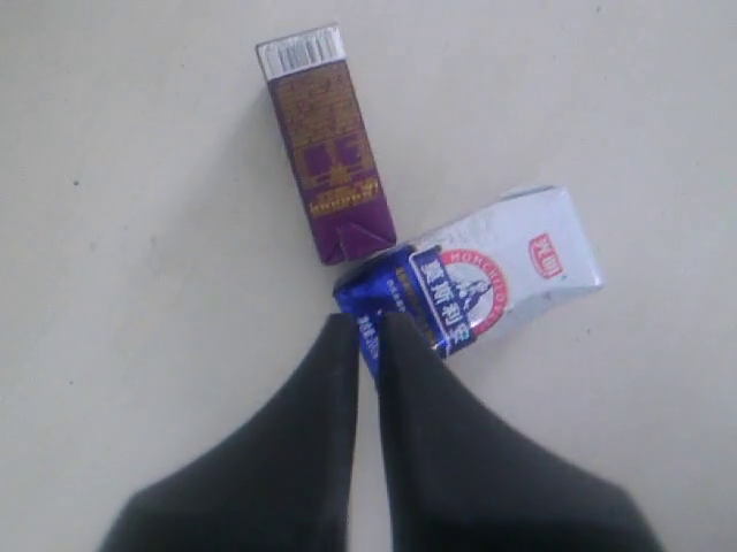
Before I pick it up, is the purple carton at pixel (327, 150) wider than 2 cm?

Yes

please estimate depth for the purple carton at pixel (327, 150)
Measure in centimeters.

Close to 21.2 cm.

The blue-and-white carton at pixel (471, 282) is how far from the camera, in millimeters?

Roughly 220 mm from the viewpoint.

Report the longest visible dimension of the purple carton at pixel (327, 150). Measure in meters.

I make the purple carton at pixel (327, 150) about 0.086 m.

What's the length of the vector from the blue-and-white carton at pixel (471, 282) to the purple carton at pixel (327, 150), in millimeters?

Straight line: 75 mm.

